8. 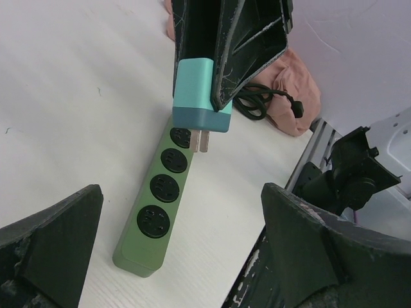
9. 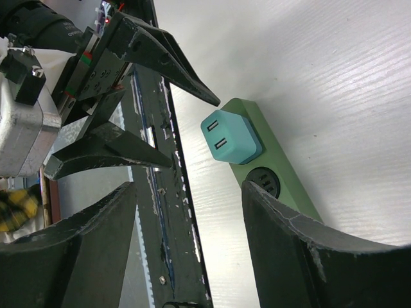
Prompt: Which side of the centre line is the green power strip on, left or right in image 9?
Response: right

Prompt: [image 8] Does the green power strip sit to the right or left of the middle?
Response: left

